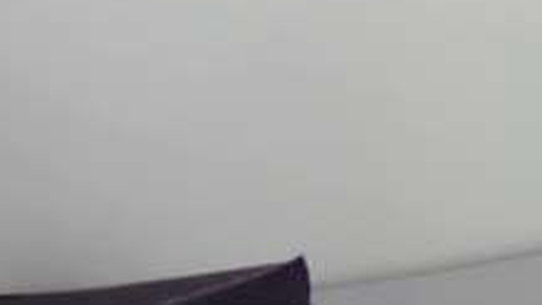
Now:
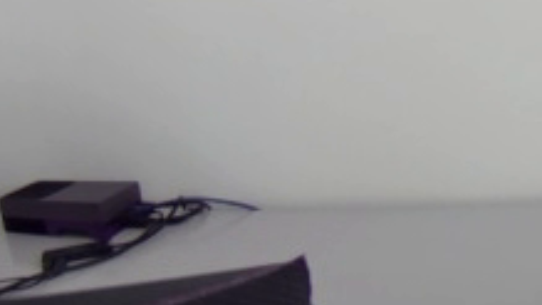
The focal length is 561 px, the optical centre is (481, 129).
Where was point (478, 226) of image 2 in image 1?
out of view
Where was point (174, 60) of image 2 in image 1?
[85, 163]
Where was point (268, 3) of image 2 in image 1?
[166, 91]
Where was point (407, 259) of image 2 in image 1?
out of view
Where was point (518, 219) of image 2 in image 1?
[473, 292]
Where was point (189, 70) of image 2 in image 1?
[102, 171]
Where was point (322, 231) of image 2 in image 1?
out of view
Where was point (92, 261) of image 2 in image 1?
out of view
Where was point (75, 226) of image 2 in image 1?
out of view
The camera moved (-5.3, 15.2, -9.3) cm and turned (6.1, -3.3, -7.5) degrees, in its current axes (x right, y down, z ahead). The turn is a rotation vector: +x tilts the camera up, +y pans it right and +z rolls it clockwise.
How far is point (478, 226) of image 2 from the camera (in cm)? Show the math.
Match in image 1: out of view, so can't triangulate
Estimated depth ~ 72.3 cm
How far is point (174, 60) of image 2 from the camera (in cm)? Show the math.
Match in image 1: (85, 163)
Lens distortion: too large to triangulate
Estimated depth ~ 76.3 cm
